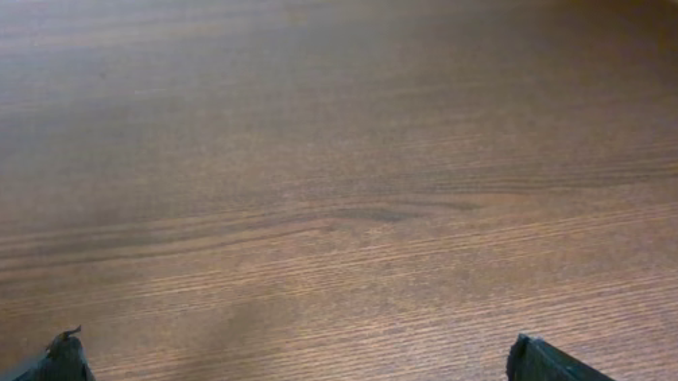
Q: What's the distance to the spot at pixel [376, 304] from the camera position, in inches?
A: Approximately 9.7 inches
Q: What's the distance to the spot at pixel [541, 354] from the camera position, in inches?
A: Approximately 3.4 inches
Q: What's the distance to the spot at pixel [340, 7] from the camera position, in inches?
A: Approximately 19.6 inches
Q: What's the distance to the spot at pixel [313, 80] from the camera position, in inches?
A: Approximately 15.5 inches
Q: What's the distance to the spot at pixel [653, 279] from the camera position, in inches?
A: Approximately 10.7 inches
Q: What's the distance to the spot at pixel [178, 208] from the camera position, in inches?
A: Approximately 11.2 inches
